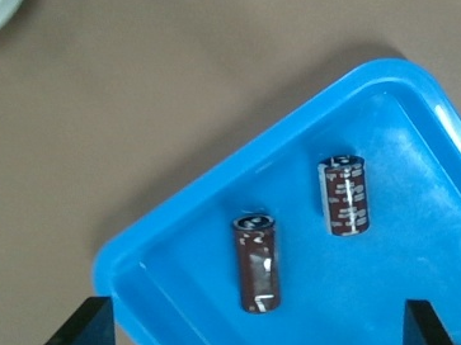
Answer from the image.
1. How much space is there between your fingertips and the tray near [451, 249]?
1: 12.0 cm
2: 6.7 cm
3: 21.7 cm
3
